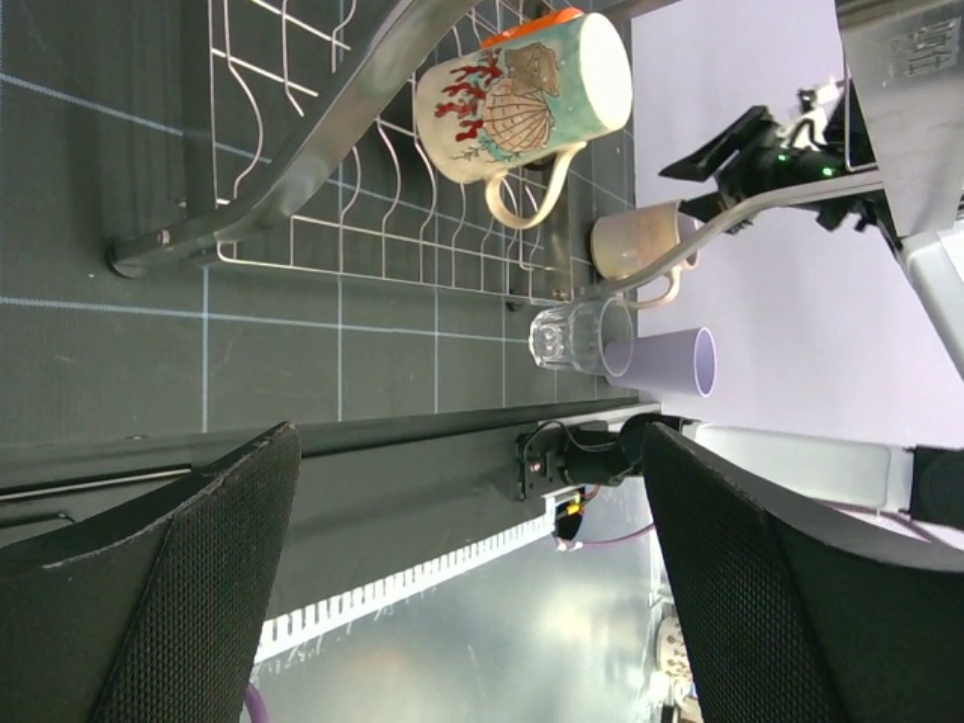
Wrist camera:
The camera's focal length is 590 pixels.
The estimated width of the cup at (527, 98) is 15.2 centimeters.
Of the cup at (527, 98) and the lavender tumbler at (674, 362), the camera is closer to the cup.
